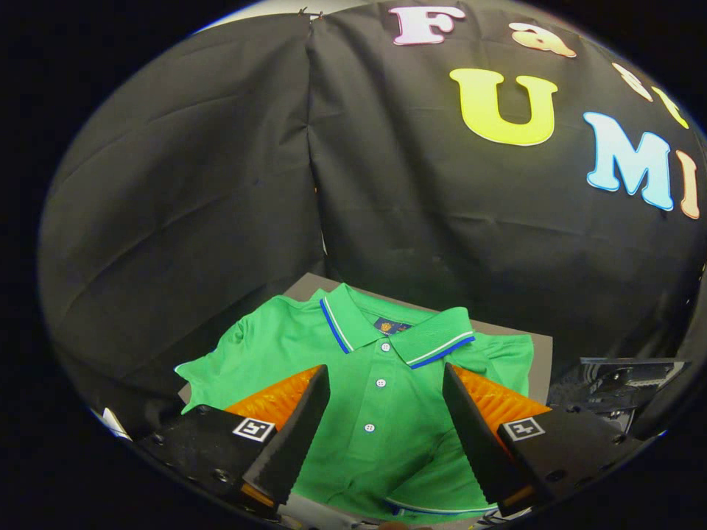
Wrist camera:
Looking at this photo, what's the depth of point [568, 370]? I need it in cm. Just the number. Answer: 66
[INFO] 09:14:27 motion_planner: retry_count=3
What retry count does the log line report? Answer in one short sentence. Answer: The log line reports a retry count of 3.
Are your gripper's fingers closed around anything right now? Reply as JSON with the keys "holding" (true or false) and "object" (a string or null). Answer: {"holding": false, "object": null}
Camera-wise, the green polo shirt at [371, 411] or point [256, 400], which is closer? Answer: point [256, 400]
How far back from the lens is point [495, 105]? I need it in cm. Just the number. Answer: 45
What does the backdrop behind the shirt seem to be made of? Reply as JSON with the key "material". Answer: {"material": "fabric"}
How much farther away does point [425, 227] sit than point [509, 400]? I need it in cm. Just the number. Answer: 68
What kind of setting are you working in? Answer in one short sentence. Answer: I'm in a space enclosed by black cloth, with colourful letters on it.
